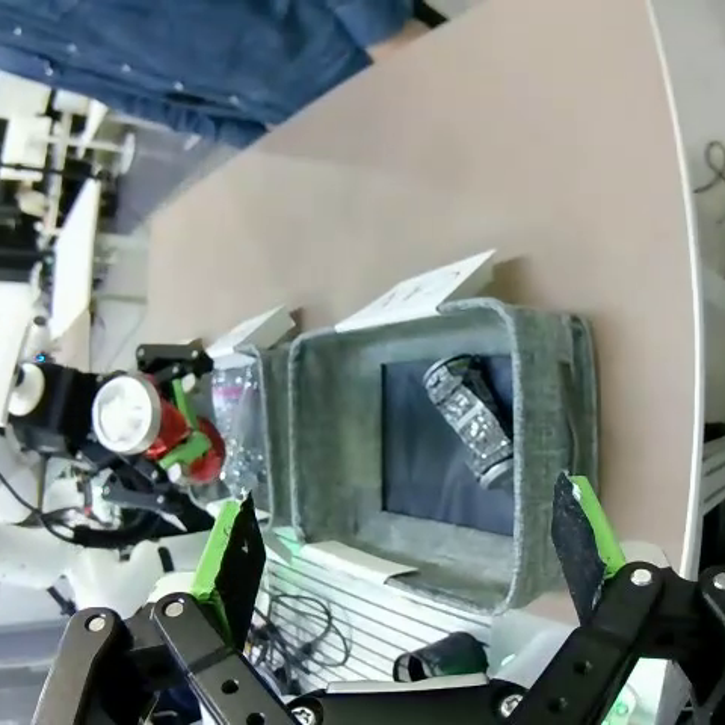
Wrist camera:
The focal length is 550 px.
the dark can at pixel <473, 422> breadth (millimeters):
41
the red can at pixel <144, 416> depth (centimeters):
34.3
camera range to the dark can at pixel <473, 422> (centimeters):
45.0
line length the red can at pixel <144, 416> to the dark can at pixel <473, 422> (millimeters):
257
